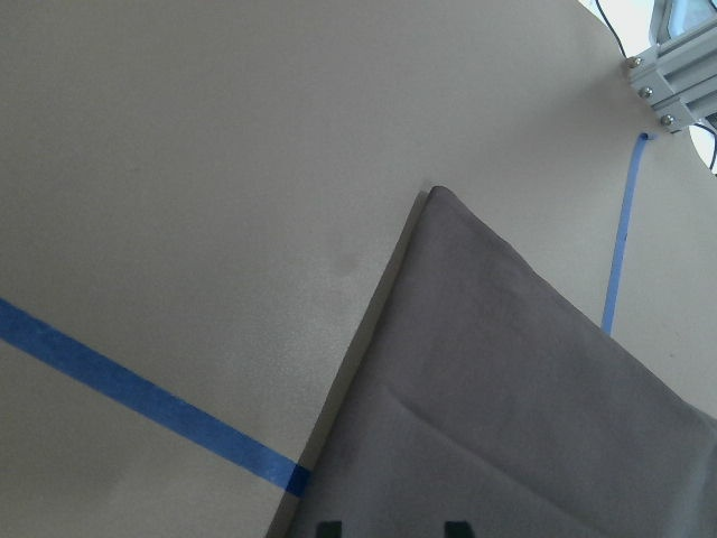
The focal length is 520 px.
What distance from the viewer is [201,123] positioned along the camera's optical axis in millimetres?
206

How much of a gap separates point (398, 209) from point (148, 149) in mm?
115

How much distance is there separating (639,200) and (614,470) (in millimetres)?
200

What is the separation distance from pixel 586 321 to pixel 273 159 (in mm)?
211

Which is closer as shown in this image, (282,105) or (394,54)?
(282,105)

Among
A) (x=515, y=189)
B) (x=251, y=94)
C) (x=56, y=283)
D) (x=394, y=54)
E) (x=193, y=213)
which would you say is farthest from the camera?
(x=515, y=189)

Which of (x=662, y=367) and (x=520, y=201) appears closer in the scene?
(x=520, y=201)

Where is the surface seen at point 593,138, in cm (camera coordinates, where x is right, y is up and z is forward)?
(16.7, 9.5, 37.1)

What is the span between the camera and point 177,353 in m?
0.180

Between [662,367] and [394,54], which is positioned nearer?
[394,54]

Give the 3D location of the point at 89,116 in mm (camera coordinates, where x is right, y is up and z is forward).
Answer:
(-95, 55, 183)

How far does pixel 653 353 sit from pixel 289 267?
269mm

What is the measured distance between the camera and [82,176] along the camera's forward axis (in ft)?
0.582

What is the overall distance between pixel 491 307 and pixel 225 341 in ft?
0.468

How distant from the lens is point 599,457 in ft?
0.957

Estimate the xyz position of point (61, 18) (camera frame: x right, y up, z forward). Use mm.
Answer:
(-107, 91, 186)

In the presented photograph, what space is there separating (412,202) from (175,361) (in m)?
0.137

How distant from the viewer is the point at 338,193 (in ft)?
0.773

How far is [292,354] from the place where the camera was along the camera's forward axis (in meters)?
0.204

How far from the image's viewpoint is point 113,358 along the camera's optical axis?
169 millimetres

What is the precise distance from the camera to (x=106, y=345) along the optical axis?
0.169m

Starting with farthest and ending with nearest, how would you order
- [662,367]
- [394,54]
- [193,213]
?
[662,367]
[394,54]
[193,213]

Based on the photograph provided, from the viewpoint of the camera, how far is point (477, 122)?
30.3 centimetres
